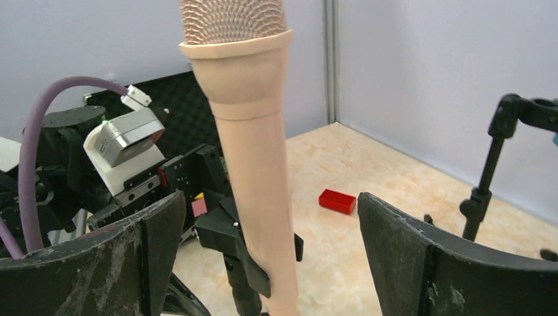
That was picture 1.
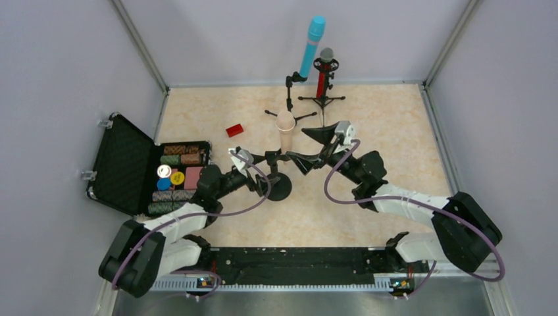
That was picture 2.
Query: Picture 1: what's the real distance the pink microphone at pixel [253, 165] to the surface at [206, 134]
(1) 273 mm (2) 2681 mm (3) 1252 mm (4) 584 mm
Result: (4)
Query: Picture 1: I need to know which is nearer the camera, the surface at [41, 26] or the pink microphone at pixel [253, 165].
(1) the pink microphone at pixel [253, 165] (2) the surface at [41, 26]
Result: (1)
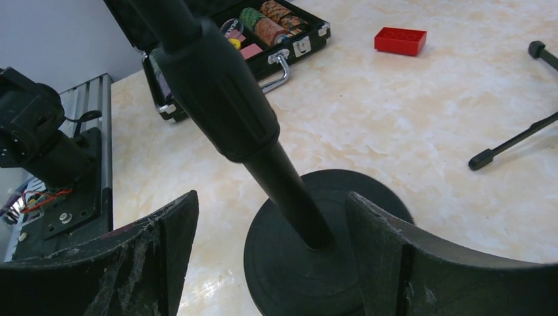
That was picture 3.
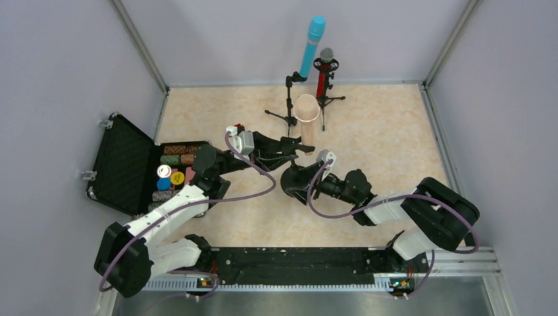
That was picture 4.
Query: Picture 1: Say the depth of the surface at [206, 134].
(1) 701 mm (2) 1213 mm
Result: (1)
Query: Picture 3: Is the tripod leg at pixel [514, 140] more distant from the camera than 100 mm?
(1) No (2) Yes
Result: (2)
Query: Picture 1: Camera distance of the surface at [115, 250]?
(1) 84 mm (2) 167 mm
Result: (1)
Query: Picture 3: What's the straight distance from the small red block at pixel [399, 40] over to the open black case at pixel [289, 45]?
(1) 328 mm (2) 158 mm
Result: (2)
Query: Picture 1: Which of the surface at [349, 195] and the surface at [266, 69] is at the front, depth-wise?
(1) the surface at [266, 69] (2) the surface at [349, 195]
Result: (1)
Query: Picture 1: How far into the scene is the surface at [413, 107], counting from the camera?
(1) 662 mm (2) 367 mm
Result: (1)
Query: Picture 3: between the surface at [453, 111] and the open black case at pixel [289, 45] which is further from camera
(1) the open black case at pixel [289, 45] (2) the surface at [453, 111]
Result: (1)
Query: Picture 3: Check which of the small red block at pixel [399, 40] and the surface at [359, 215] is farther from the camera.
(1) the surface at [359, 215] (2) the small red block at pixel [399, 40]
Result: (2)
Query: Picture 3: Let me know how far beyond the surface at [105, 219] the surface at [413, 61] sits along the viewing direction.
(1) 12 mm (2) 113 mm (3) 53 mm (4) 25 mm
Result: (3)
